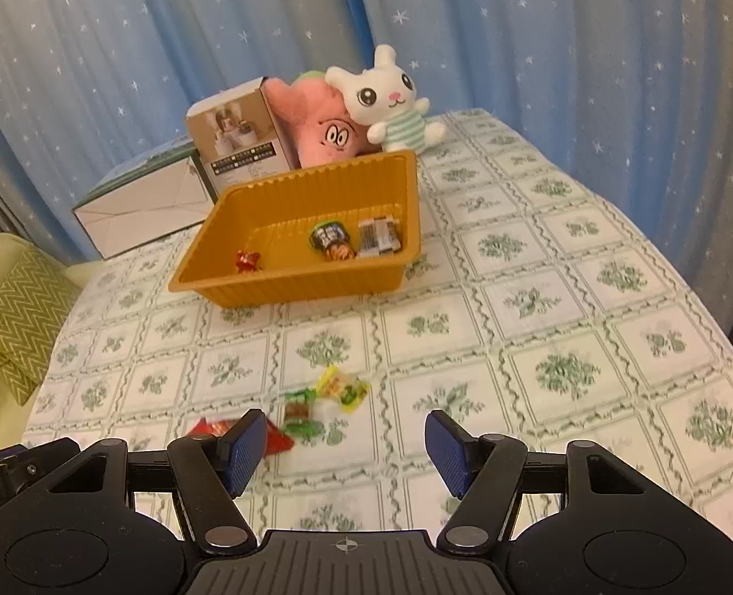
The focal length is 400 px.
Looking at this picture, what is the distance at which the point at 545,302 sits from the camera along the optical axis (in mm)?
350

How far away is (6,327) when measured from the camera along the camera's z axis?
879mm

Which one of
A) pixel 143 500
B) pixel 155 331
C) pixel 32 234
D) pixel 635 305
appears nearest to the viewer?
pixel 143 500

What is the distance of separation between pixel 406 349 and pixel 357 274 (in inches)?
3.38

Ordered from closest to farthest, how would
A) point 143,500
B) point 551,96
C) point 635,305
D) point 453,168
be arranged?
point 143,500, point 635,305, point 453,168, point 551,96

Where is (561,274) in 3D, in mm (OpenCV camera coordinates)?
(190, -24, 369)

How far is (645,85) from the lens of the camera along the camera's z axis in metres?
0.637

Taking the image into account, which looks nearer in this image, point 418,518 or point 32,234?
point 418,518

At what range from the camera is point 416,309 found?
384mm

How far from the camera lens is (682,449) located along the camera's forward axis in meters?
0.213

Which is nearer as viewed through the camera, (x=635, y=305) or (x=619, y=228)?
(x=635, y=305)

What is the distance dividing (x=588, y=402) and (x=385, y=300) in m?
0.214

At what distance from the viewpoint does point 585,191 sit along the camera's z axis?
1.479 feet

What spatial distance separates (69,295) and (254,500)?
121.6 centimetres

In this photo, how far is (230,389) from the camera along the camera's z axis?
1.206ft

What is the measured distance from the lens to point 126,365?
43.2 cm

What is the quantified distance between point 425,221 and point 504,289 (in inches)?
5.78

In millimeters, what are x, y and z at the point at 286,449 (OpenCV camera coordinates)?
(-62, 119, 304)

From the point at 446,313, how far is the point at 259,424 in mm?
276

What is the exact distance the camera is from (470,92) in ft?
2.442

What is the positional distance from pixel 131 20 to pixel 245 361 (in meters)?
0.870

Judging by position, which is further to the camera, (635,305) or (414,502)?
(635,305)

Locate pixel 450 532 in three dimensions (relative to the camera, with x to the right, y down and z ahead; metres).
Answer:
(0.014, 0.037, 0.057)
